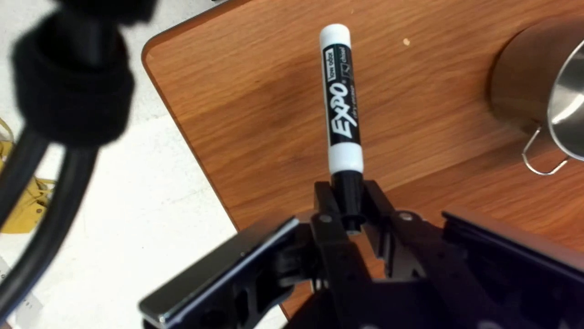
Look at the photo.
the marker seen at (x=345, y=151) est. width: 0.016 m
